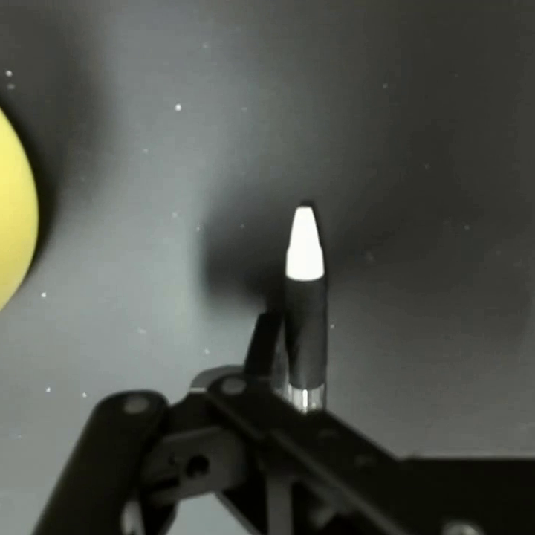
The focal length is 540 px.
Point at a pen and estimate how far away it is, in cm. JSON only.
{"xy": [305, 273], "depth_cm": 15.8}
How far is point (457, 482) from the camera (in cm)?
8.4
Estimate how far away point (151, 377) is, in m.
0.17
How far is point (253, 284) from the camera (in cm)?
16.2
